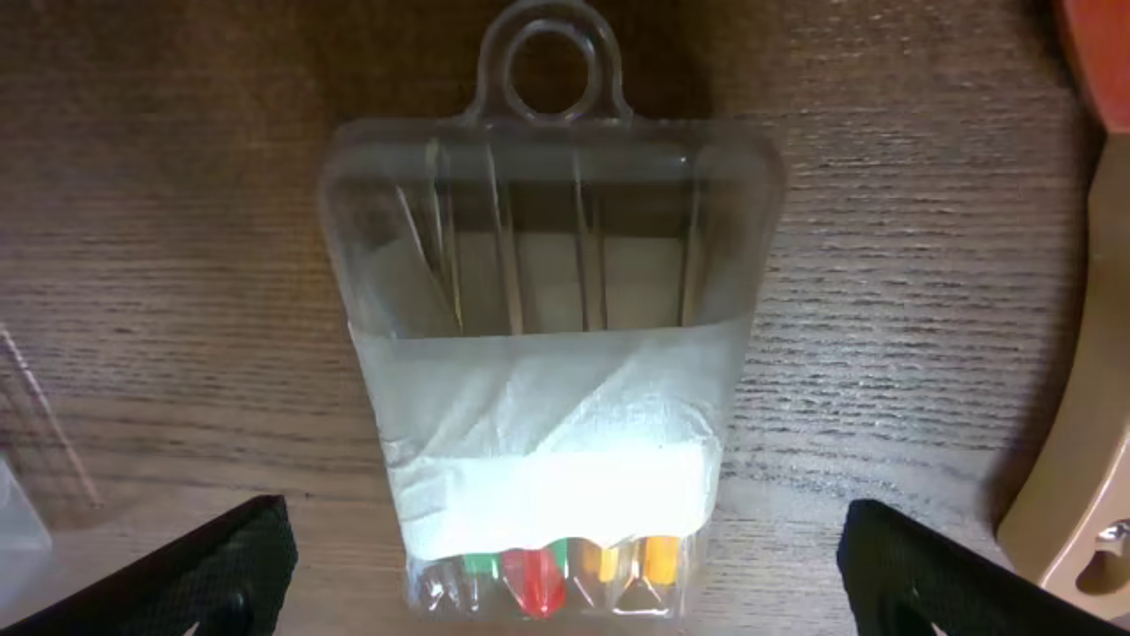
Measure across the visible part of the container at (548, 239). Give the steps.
Real size ≈ 6.5 cm
Edge pixels: (346, 310), (753, 310)
Size in the image = 753 − 346 = 407 px
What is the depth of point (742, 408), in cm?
13.2
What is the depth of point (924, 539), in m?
0.075
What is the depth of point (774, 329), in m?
0.123
